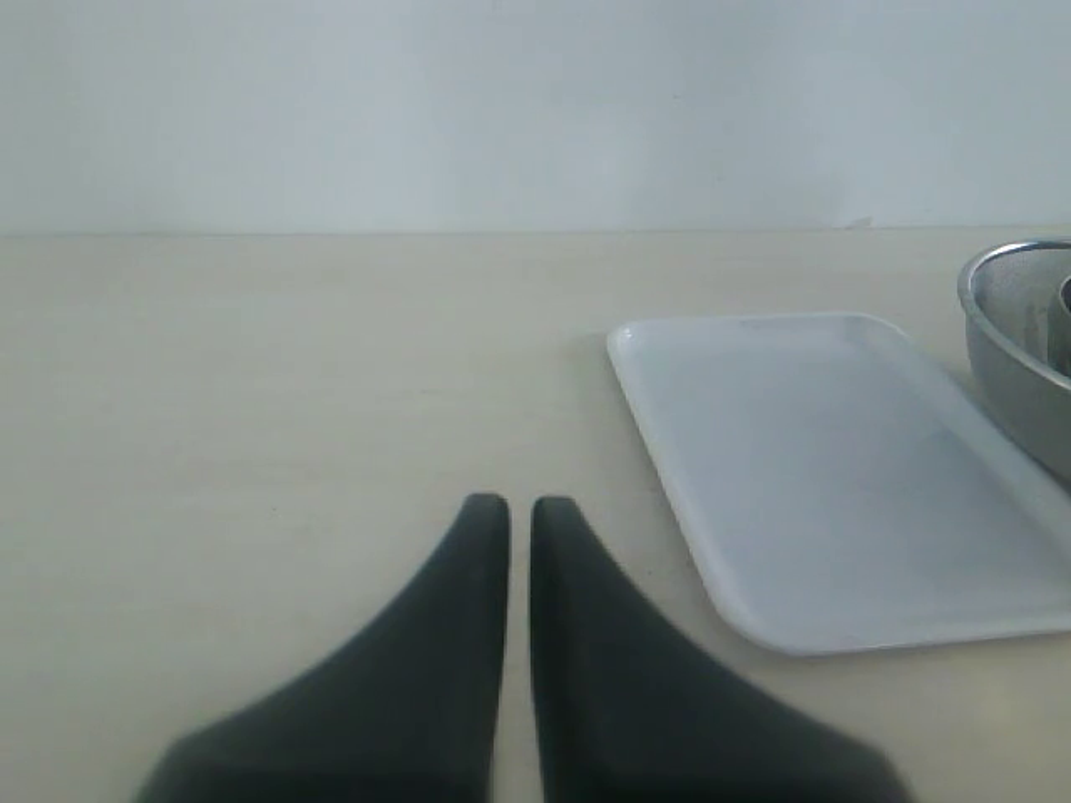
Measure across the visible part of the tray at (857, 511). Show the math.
True size ≈ 19.1 cm
Opposite edges: (667, 490), (1041, 471)
Apparent size = √((1041 − 667)² + (490 − 471)²) = 374 px
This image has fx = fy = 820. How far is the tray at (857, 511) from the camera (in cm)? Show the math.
Distance from the camera = focal length × true size ÷ apparent size = 820 × 19.1 ÷ 374 = 41.9 cm
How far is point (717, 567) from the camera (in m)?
0.355
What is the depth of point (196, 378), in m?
0.478
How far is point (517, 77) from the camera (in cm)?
61.6
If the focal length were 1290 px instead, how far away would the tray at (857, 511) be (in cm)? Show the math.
Distance from the camera = focal length × true size ÷ apparent size = 1290 × 19.1 ÷ 374 = 65.9 cm
